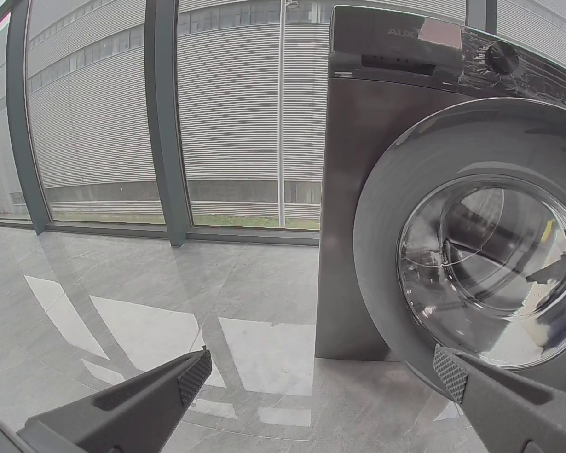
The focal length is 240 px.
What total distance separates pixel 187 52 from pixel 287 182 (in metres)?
0.84

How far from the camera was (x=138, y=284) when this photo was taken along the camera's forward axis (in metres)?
1.01

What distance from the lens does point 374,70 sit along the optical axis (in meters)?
0.32

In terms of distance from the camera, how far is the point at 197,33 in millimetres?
957

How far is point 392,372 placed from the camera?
1.921ft

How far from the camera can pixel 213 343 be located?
73.1 cm

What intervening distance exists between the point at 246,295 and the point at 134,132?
1.07 meters

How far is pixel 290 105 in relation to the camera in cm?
104.6

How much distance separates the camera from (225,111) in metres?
1.11

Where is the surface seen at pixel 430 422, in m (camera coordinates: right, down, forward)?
(0.358, 0.507, 0.427)

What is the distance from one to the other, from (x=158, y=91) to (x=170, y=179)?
1.410 feet

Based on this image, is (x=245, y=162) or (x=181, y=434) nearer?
(x=181, y=434)

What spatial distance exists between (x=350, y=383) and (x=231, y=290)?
1.919 ft

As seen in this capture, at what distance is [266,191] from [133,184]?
0.82 meters

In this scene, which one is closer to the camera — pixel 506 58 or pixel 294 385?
pixel 506 58

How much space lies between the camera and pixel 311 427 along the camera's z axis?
0.48m

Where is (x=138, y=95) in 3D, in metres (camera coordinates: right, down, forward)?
(-0.779, -0.687, 1.094)

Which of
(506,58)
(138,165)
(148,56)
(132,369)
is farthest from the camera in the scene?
(138,165)

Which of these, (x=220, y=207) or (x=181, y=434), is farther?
(x=220, y=207)

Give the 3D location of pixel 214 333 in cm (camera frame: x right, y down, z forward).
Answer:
(-24.1, 36.0, 76.9)

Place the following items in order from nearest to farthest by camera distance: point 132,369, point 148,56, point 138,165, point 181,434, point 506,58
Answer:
point 506,58 < point 181,434 < point 132,369 < point 148,56 < point 138,165

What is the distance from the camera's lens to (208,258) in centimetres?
120.6

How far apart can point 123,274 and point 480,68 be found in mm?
1467
